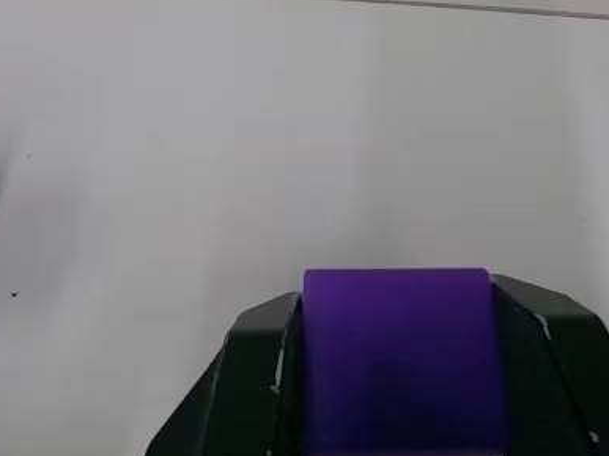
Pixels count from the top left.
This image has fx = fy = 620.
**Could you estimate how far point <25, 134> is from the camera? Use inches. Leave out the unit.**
5.7

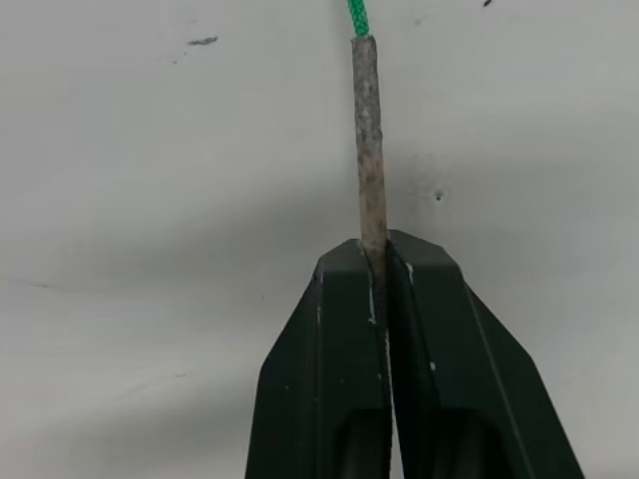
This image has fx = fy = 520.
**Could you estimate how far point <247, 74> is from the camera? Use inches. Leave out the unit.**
4.2

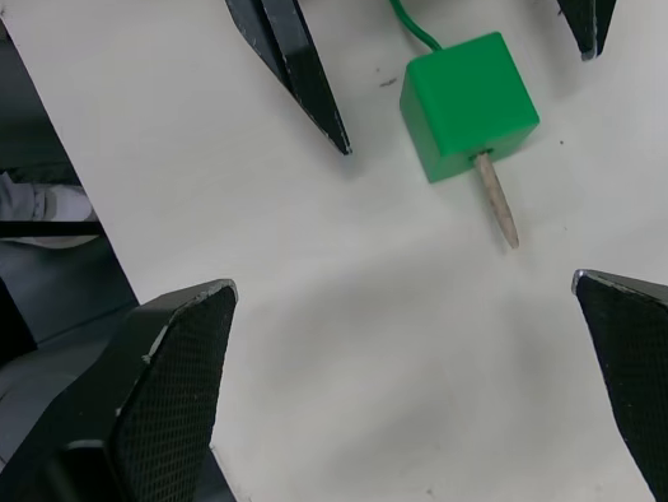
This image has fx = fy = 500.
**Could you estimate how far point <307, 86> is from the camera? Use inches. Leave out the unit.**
5.0

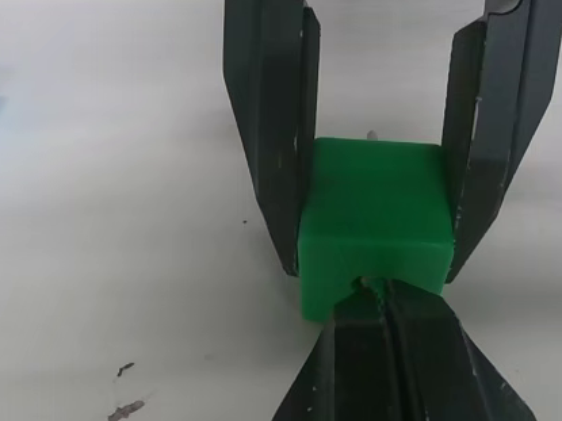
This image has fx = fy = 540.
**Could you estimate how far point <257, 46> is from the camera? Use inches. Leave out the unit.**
3.7

